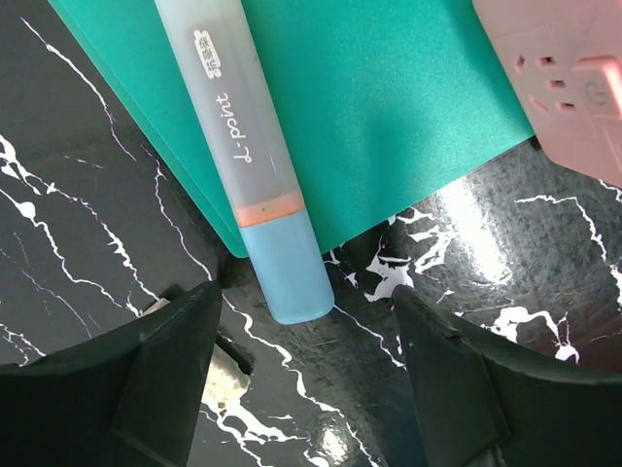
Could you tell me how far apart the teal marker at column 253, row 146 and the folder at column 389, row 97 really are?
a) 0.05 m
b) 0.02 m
a
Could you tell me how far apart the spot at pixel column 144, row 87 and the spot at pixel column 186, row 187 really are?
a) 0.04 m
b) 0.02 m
a
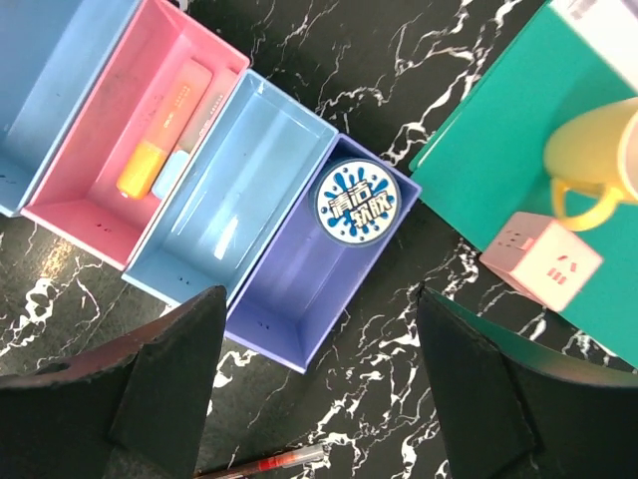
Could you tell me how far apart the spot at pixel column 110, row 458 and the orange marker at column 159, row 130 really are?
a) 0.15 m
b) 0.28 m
b
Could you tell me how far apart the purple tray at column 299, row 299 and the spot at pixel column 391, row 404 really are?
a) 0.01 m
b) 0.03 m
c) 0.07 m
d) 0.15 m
d
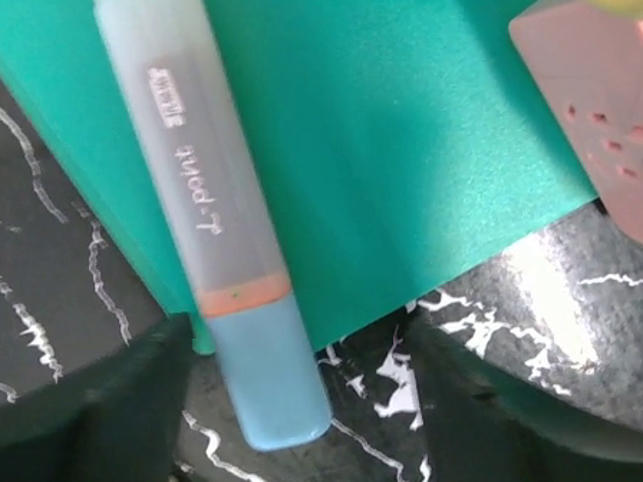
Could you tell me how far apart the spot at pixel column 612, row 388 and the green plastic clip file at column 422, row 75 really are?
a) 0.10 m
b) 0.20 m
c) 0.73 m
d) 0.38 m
a
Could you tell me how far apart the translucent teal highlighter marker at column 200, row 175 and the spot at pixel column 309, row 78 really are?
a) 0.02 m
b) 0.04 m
b
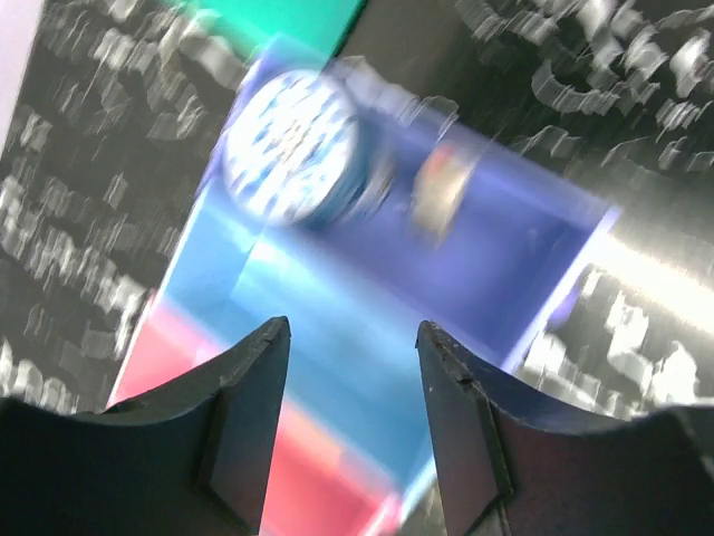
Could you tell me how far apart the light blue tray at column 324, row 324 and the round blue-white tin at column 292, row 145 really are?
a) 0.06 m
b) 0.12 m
b
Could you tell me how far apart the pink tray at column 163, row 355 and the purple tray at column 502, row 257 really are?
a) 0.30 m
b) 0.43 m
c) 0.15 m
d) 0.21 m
d
